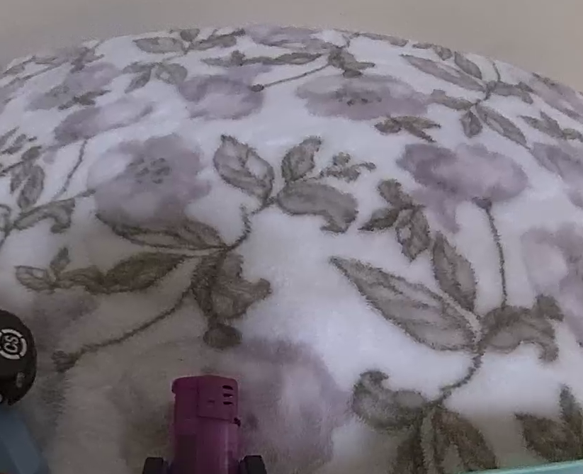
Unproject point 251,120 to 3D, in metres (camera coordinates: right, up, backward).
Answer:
(-0.020, 0.065, -0.236)

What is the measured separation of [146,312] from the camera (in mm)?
154

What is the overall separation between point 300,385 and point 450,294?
0.068 meters

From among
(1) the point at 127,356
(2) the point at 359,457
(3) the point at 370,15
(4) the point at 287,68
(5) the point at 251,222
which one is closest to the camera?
(2) the point at 359,457

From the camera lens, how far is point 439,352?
14.3cm

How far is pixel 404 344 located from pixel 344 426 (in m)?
0.036

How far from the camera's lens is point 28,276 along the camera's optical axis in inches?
6.65

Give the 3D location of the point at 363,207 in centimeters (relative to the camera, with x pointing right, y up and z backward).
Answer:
(3.1, 1.4, -18.9)

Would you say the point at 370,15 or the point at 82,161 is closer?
the point at 82,161

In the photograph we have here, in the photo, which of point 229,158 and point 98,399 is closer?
point 98,399

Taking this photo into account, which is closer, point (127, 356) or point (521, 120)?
point (127, 356)

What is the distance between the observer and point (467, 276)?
165mm

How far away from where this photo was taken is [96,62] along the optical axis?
1.044ft

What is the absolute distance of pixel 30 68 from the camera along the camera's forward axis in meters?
0.343

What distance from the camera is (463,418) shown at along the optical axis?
128 mm

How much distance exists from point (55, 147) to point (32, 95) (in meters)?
0.107

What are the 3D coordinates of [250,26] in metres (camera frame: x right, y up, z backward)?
(-0.024, 0.177, -0.333)

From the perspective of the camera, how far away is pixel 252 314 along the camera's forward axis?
153mm

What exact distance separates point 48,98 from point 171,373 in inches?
10.27

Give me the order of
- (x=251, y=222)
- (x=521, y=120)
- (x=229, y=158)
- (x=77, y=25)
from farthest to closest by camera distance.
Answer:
(x=77, y=25) → (x=521, y=120) → (x=229, y=158) → (x=251, y=222)

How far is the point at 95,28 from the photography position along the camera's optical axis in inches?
13.82

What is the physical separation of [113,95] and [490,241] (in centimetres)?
24.4

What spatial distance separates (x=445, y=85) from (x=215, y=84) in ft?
0.482
